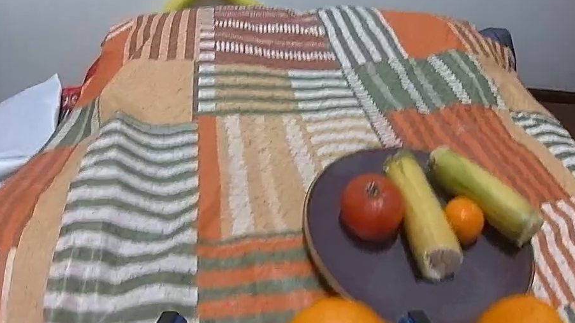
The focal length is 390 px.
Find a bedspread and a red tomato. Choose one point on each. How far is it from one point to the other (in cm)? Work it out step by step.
Bedspread: at (141, 200), depth ≈ 31.4 cm
Red tomato: at (371, 206), depth ≈ 27.3 cm
Gap across the image ≈ 18.4 cm
Depth gap = 31.4 − 27.3 = 4.1 cm
Total distance = √(gap across the image² + depth gap²) = √(18.4² + 4.1²) = 18.9 cm
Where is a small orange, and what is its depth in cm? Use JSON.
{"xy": [463, 218], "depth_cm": 28.8}
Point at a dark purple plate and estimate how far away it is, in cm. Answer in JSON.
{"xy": [485, 285], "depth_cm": 27.7}
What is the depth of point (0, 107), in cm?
65.7
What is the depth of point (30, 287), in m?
0.235
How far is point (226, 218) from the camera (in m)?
0.311
